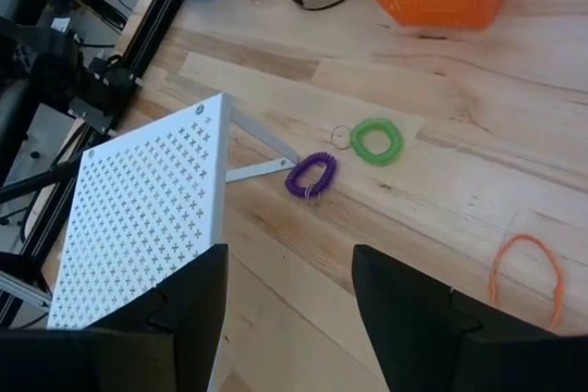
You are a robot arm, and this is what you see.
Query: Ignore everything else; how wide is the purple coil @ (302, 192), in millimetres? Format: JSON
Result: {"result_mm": 58}
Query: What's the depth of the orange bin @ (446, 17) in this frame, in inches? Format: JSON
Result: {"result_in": 12.6}
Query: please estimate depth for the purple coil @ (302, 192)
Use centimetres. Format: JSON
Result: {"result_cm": 38.2}
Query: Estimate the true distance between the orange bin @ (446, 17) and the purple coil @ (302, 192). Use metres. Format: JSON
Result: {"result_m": 0.212}
